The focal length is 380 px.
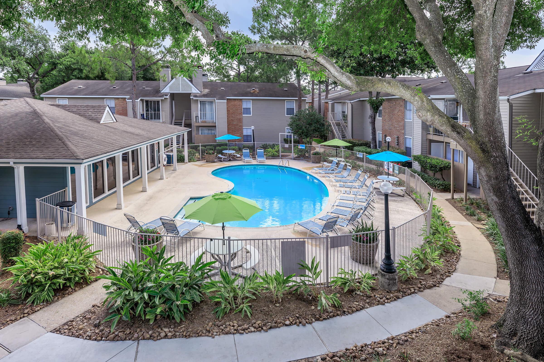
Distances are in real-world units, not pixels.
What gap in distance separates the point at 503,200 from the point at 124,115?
4269 cm

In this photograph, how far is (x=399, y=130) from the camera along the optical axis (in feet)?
99.9

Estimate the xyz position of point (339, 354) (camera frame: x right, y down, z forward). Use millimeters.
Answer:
(1193, 3057, 6723)

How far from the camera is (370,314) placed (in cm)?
810

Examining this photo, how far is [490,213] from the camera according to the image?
15.3 meters

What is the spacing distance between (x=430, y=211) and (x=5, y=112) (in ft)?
56.9

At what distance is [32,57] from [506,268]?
63533 millimetres

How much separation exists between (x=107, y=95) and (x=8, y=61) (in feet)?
66.3

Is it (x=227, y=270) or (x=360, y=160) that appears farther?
(x=360, y=160)

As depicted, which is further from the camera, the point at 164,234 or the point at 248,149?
the point at 248,149

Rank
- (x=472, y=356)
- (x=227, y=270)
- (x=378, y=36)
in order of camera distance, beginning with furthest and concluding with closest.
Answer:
(x=378, y=36), (x=227, y=270), (x=472, y=356)

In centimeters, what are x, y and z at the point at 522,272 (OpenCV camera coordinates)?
(438, 160, 668)

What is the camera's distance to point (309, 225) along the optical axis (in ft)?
45.0

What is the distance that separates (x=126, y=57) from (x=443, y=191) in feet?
97.8

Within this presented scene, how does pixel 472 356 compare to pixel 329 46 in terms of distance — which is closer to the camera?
pixel 472 356

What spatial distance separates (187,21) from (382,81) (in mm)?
5963

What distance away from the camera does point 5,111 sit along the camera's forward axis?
53.7ft

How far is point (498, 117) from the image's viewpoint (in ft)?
22.3

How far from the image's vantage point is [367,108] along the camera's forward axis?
127 feet

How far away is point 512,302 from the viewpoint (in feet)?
22.4

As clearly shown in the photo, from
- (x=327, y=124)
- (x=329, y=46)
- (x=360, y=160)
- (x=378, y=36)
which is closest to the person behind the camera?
(x=378, y=36)

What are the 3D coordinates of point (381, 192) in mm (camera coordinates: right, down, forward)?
(6204, 651, 21750)

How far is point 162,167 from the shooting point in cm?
2516
